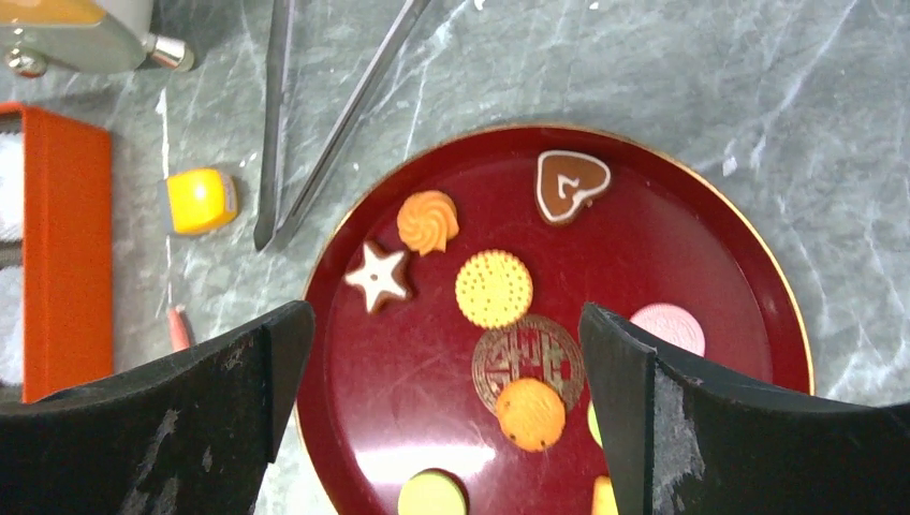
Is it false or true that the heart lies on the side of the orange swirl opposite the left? true
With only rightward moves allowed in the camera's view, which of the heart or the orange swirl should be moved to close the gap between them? the orange swirl
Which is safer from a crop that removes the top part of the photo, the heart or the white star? the white star
